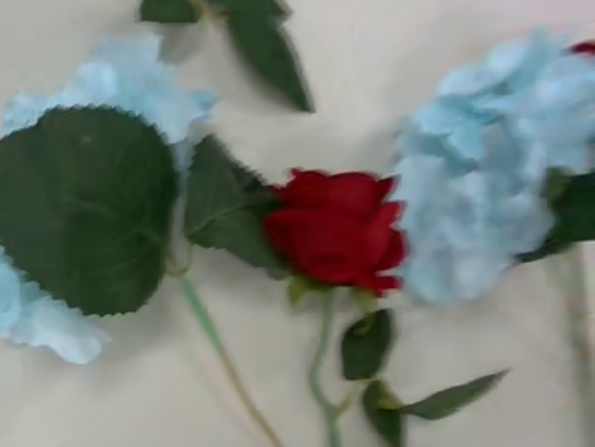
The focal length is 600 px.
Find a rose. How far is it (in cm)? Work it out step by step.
Position in the image: (349, 227)
Endpoints: (326, 282), (350, 173)
Span in the image = sqrt((350 - 326)**2 + (282 - 173)**2) = 112 px
Real span ~ 5.8 cm
Depth = focal length * real span / span in the image = 600 * 5.8 / 112 = 31.1 cm
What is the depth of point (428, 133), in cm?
34.3
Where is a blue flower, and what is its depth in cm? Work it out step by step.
Position in the image: (473, 177)
Endpoints: (407, 284), (565, 43)
Span in the image = sqrt((565 - 407)**2 + (284 - 43)**2) = 288 px
Real span ~ 16.1 cm
Depth = focal length * real span / span in the image = 600 * 16.1 / 288 = 33.5 cm
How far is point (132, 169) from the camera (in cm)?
25.5
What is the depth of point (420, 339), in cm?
38.8
